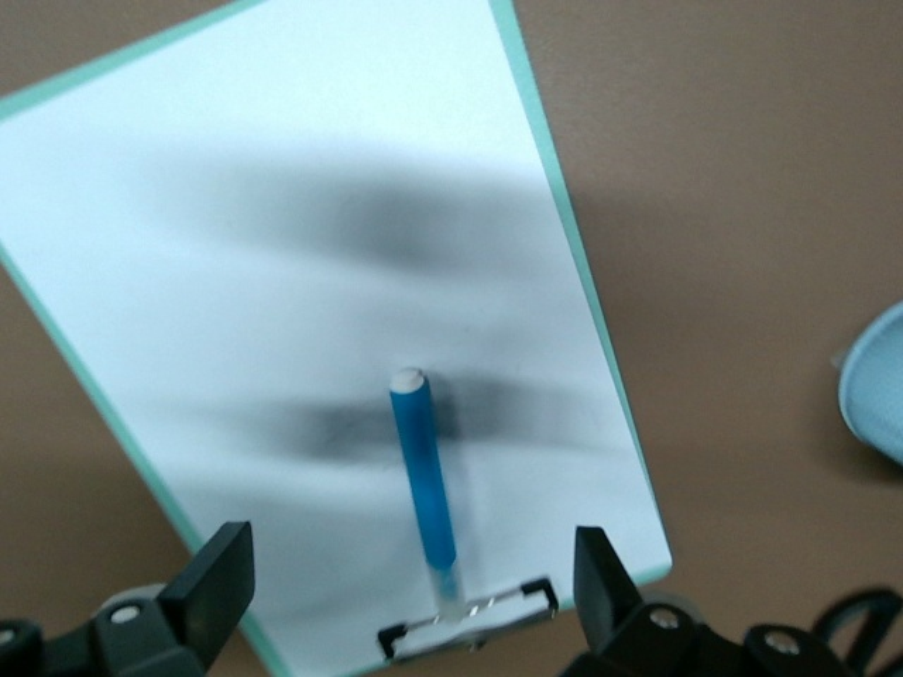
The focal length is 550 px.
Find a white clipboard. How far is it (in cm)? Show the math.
Pixel: (312, 267)
Edges: (92, 399), (585, 254)
Span in the image = sqrt((585 - 92)^2 + (399 - 254)^2) = 514 px
Physical span ≈ 22.6 cm
Distance = focal length * physical span / span in the image = 550 * 22.6 / 514 = 24.2 cm
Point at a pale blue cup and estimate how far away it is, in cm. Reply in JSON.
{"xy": [878, 388], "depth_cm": 23.3}
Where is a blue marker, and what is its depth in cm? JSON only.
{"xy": [425, 474], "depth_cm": 24.6}
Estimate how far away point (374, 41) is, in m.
0.20
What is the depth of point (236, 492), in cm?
25.9
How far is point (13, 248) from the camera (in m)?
0.22
